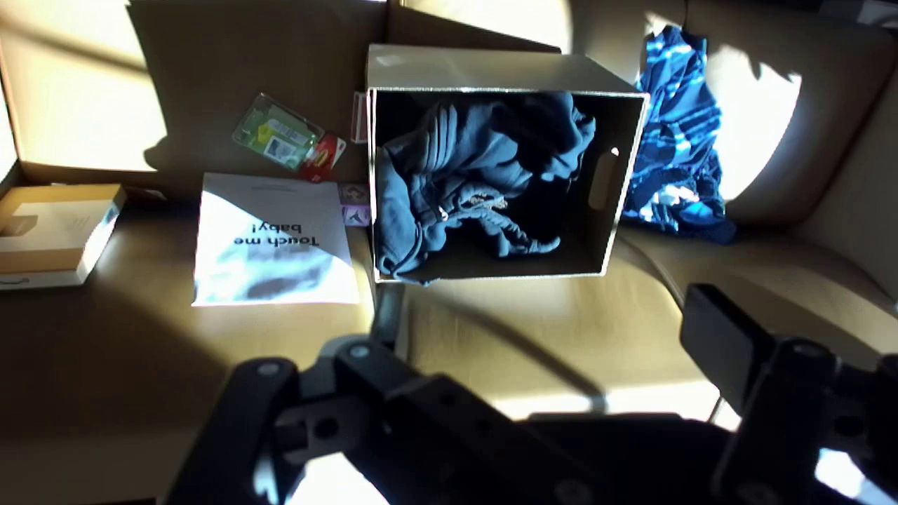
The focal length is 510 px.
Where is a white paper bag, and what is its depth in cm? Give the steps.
Pixel: (276, 231)
Opposite edges: (197, 240), (346, 237)
Apparent size = sqrt((346 - 197)**2 + (240 - 237)**2) = 149 px
Actual size ~ 22.9 cm
Distance = focal length * actual size / apparent size = 510 * 22.9 / 149 = 78.4 cm
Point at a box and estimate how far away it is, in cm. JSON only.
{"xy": [463, 71], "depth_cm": 74.5}
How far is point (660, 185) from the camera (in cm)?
110.8
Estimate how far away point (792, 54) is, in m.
1.062
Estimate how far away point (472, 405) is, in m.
0.091
